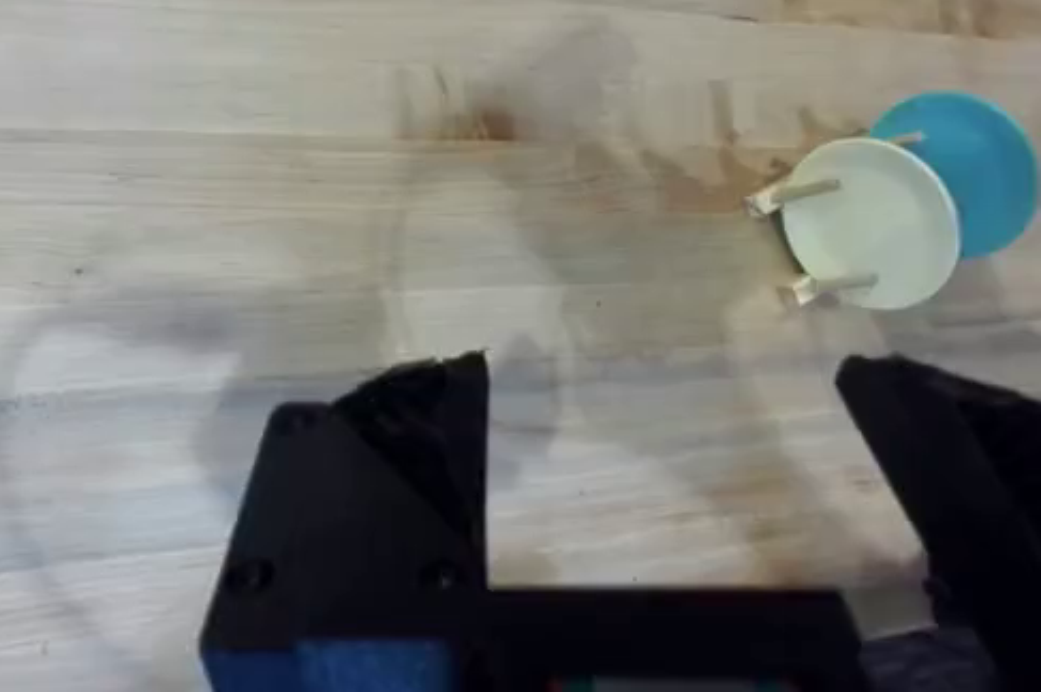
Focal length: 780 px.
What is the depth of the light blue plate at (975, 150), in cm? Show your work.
Physical size ≈ 10.5 cm
Opposite edges: (920, 95), (1020, 231)
Size in the image = sqrt((1020 - 920)^2 + (231 - 95)^2) = 169 px
Depth = focal length * physical size / size in the image = 780 * 10.5 / 169 = 48.5 cm
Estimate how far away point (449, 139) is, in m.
0.48
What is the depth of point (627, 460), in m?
0.51
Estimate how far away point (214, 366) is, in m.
0.43
